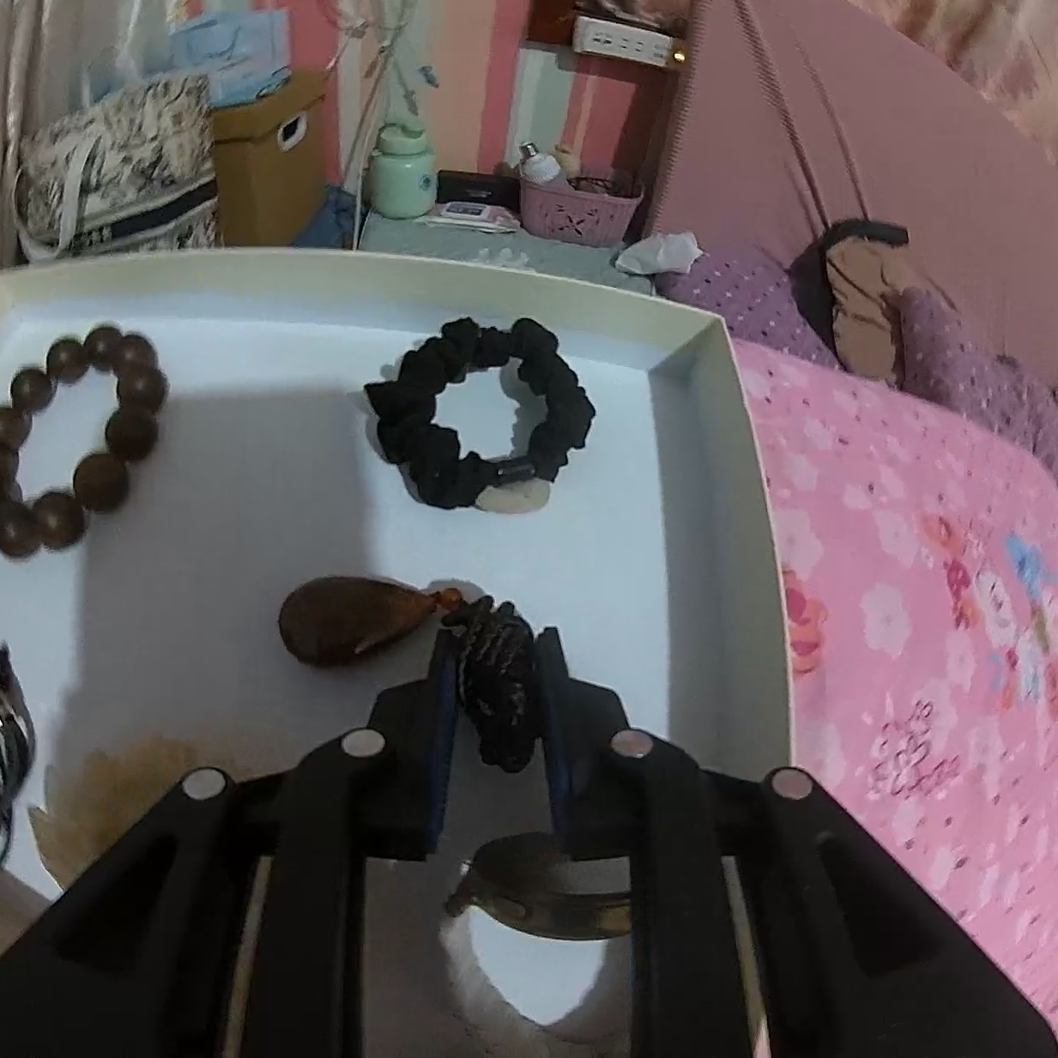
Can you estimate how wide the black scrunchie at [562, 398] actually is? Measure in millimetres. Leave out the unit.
62
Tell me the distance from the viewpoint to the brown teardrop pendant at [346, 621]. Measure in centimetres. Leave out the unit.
12.5
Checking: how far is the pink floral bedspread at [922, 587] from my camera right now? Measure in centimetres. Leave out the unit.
14.9
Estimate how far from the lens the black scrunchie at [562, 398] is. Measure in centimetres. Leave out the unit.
15.7
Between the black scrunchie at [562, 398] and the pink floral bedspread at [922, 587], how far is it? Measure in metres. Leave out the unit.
0.155
